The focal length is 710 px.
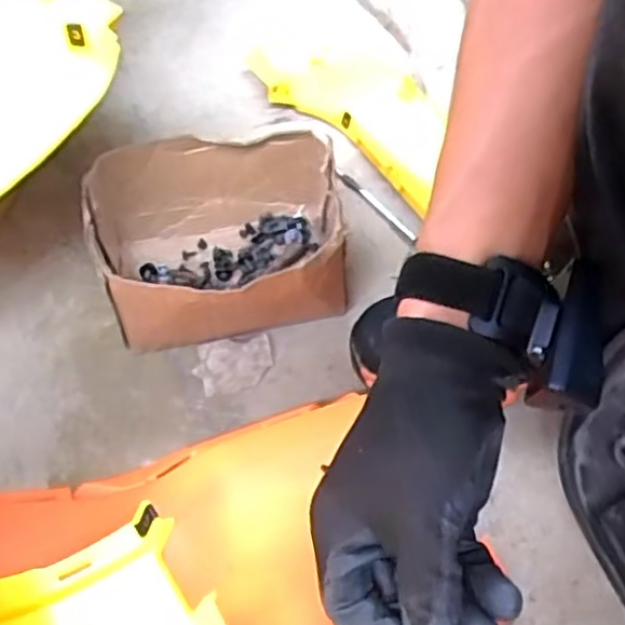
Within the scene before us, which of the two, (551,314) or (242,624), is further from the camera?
(242,624)

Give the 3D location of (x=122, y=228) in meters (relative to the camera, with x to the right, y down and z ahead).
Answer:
(-0.169, -0.074, 0.649)

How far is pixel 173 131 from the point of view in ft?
2.54

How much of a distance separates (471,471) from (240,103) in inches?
23.98

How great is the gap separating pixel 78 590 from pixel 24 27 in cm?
40.3

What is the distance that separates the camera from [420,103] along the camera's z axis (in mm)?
748

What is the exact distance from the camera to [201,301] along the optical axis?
0.51 metres

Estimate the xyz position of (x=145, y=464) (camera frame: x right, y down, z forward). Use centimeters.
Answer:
(-12.4, 11.4, 53.0)

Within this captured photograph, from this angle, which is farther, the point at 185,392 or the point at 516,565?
the point at 185,392

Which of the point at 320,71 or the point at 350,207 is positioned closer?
the point at 350,207

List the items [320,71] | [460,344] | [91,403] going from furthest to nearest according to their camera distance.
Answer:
[320,71]
[91,403]
[460,344]

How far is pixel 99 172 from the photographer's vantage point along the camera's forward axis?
0.60m

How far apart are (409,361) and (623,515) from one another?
285 mm

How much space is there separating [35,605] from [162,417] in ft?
0.70

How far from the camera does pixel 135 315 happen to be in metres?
0.54

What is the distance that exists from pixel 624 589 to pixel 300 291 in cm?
31.6

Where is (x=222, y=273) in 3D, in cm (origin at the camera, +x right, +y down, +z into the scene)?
(-7.9, -3.4, 63.5)

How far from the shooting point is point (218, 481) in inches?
18.41

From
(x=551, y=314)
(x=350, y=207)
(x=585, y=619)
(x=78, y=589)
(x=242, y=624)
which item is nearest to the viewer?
(x=551, y=314)

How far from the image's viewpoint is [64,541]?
1.412ft

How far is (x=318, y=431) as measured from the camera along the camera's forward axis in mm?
494

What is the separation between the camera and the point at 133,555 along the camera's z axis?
37.3 cm
